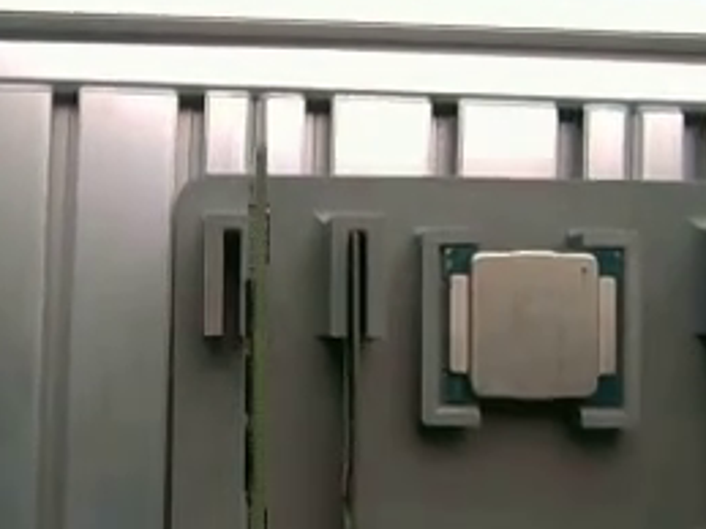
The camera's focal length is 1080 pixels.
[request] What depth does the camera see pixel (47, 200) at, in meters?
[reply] 0.331 m
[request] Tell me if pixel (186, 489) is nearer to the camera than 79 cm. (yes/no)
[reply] yes
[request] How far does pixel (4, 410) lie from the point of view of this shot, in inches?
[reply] 12.7 in
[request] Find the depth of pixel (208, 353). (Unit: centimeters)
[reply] 32.7 cm
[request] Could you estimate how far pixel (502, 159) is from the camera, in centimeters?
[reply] 34.8 cm
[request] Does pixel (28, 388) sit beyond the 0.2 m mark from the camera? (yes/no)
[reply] yes
